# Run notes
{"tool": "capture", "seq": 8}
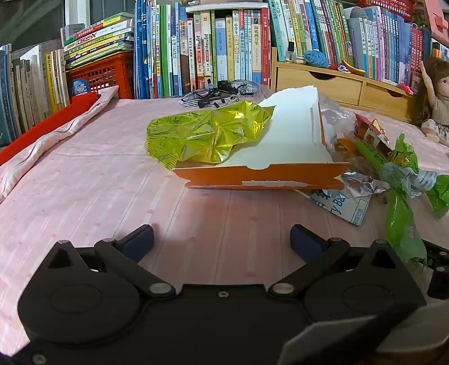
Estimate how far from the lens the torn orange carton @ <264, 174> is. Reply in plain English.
The depth is 155 mm.

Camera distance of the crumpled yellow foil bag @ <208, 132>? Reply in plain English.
The camera is 198 mm from the crumpled yellow foil bag @ <208, 132>.

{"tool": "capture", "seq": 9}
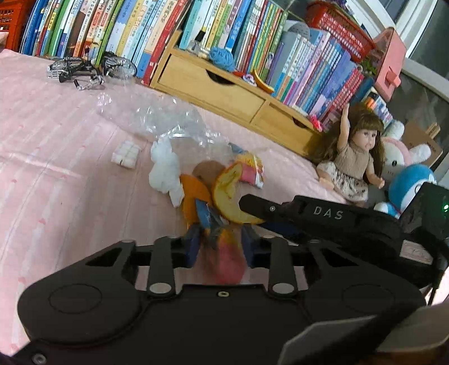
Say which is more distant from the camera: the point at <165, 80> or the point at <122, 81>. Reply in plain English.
I think the point at <165, 80>.

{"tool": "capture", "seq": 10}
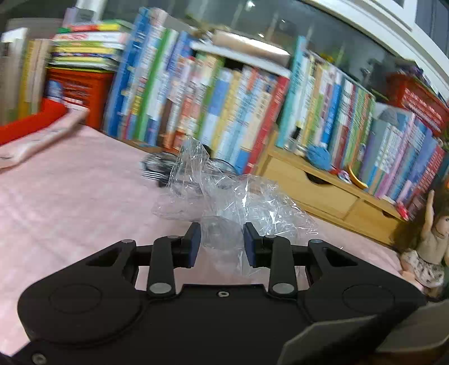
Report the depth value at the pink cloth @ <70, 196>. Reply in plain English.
It's roughly 233 mm from the lens.

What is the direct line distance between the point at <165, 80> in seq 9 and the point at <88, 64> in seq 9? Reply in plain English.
Around 168 mm, point to point.

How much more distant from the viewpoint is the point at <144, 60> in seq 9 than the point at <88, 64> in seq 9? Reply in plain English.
by 96 mm

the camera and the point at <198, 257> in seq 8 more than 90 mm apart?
yes

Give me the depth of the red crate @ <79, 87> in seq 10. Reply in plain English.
Its depth is about 368 mm.

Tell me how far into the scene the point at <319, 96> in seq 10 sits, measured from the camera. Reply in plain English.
Around 399 mm.

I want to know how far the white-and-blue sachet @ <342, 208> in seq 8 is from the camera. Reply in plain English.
Maybe 171 mm.

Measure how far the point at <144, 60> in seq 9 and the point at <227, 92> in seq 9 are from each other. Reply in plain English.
roughly 199 mm

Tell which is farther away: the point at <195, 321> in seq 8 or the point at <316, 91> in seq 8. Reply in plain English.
The farther one is the point at <316, 91> in seq 8.

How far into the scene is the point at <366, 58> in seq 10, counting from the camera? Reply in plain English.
I'd estimate 492 mm.

